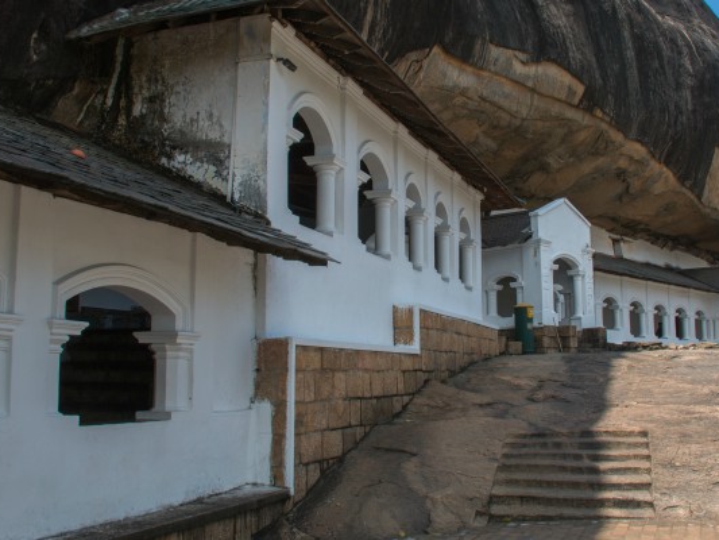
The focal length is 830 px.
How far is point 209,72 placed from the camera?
8.64 metres

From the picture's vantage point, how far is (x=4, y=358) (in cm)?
571

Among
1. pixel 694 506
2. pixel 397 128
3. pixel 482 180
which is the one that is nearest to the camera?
pixel 694 506

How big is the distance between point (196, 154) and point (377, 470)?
3716 mm

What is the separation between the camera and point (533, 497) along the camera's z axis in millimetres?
7821

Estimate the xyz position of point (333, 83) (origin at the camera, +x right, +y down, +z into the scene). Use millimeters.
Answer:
(-294, -2173, 9655)

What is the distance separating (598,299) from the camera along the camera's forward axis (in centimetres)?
2498

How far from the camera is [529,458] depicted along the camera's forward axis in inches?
340

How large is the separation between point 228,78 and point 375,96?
255cm

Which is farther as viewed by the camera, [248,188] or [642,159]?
[642,159]

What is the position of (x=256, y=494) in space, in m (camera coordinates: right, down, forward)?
(-0.91, 2.00, 7.43)

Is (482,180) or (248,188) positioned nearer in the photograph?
(248,188)

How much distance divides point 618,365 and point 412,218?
4.00 meters

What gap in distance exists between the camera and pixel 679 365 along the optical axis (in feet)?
40.7

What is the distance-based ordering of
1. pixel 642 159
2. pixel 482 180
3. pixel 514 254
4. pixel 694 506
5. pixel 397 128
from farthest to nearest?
pixel 642 159 → pixel 514 254 → pixel 482 180 → pixel 397 128 → pixel 694 506

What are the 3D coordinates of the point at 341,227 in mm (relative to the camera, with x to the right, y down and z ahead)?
(-205, -505, 9861)

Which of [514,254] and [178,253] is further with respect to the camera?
[514,254]

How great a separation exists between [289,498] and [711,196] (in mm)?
24661

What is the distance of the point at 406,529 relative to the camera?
7.43m

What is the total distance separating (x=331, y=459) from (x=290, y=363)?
1.33 m

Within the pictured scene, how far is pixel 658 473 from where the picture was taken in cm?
796

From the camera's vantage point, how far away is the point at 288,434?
7.92 m

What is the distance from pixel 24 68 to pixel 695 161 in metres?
22.7
